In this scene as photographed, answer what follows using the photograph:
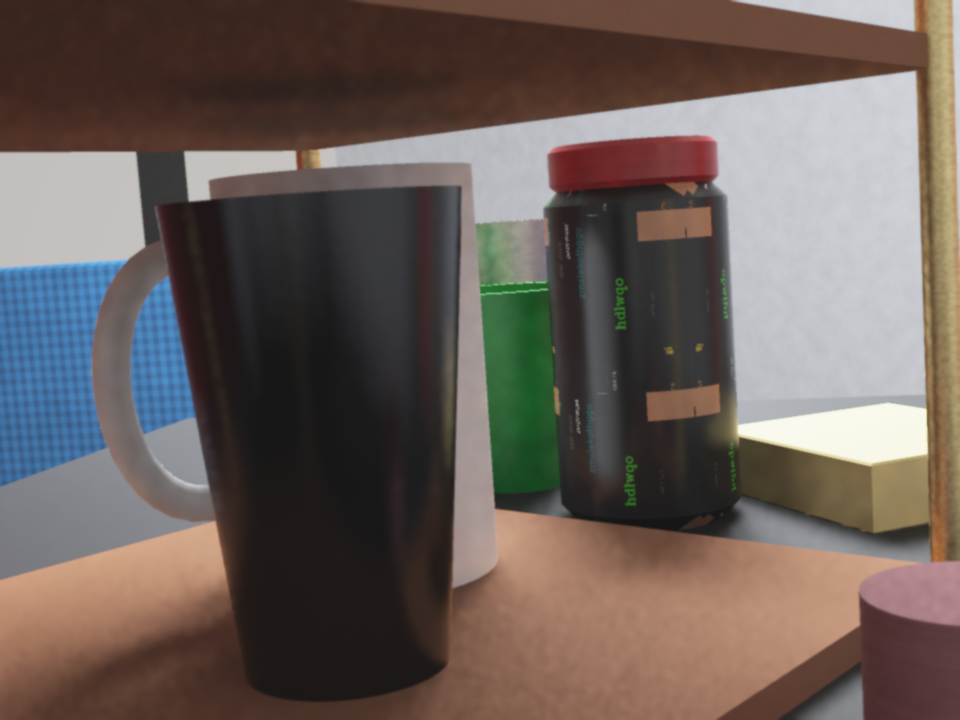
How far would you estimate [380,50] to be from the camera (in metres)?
0.218

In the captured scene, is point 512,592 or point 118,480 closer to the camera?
point 512,592

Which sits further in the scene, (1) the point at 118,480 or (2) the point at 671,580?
(1) the point at 118,480

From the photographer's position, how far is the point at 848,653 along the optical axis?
28.8 centimetres

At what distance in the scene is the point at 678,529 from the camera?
422 mm

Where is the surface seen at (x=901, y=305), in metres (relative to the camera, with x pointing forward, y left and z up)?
(4.052, -1.341, 0.173)

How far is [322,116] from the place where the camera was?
1.100ft

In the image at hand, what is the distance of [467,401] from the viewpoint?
0.347 meters

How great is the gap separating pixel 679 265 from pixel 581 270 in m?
0.032

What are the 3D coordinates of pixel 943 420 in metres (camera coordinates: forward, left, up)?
(0.324, -0.118, -0.015)

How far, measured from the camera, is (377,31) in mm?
197

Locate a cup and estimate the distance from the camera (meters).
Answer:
[327,425], 0.255 meters

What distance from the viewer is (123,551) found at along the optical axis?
410mm

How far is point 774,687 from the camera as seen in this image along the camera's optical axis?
0.858 ft

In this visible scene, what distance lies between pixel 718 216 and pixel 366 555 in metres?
0.205

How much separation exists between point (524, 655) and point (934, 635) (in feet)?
0.366

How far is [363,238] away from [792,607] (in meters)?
0.142

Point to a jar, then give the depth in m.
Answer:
[642,332], 0.409 m
